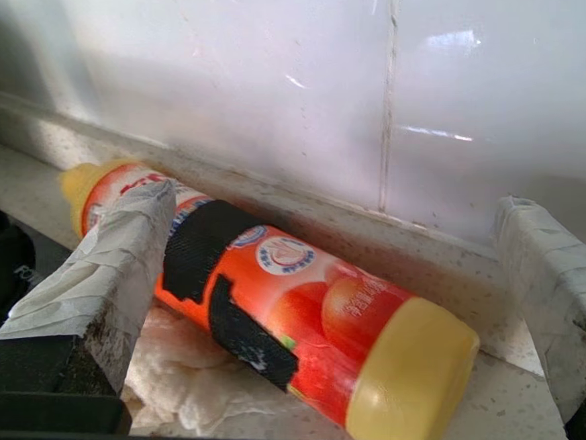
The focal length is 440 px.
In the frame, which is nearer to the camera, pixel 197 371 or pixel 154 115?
pixel 197 371

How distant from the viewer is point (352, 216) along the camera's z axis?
0.200 m

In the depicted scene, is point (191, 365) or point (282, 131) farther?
point (282, 131)

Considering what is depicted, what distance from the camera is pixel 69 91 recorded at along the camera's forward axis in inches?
11.50

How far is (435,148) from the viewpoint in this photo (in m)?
0.167

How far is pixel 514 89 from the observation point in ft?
0.460

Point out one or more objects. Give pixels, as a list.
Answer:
- detergent bottle [291,308]

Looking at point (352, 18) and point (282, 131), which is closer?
point (352, 18)

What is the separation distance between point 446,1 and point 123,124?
0.688ft

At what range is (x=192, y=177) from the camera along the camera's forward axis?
24.2 centimetres

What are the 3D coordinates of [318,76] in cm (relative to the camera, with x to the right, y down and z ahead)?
(1.0, -5.9, 17.9)

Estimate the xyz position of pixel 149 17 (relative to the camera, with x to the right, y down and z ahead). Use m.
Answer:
(-0.072, -0.101, 0.215)

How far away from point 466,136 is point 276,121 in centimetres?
8.6

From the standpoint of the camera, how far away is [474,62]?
0.468 ft

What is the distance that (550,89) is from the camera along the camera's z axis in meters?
0.134

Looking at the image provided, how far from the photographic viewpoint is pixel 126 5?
218 mm

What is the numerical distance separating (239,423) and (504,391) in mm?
105

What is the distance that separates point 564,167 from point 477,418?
9.6 cm
